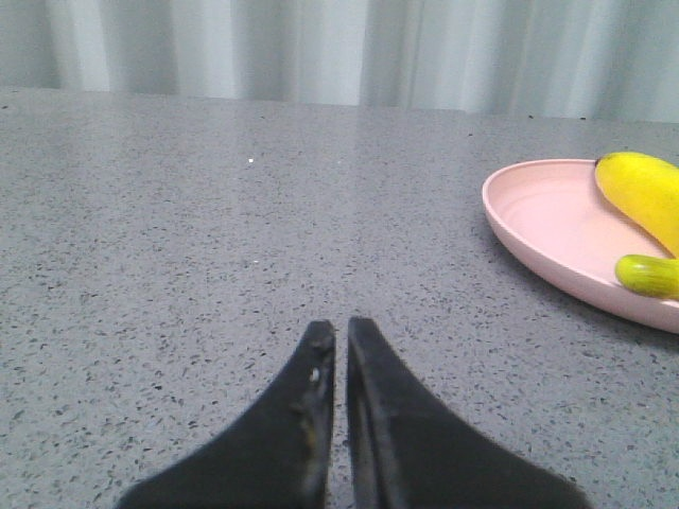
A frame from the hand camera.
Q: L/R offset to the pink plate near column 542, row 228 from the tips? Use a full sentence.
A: The lateral offset of the pink plate near column 542, row 228 from the gripper fingertips is 133 millimeters to the right.
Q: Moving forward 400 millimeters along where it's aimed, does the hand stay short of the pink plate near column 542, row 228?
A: no
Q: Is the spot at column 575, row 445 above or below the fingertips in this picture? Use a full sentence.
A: In the picture, the spot at column 575, row 445 is below the fingertips.
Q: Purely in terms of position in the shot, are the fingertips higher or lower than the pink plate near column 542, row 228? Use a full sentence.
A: The fingertips are lower in the shot.
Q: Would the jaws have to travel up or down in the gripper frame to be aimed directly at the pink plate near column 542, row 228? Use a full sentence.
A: In the gripper's frame, the vertical direction toward the pink plate near column 542, row 228 is down.
